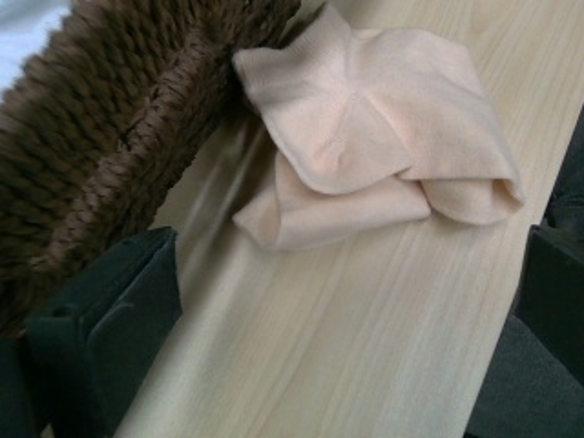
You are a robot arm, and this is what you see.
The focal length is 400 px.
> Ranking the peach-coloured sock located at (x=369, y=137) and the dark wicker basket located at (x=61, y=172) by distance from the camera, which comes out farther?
The peach-coloured sock is farther.
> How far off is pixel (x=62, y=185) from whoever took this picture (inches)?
Close to 4 in.
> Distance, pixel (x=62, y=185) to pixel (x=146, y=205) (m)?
About 0.06 m.
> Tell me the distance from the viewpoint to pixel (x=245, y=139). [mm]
Close to 182 mm.
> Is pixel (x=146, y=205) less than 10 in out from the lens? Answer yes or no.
yes
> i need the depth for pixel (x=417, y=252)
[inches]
Around 7 in.
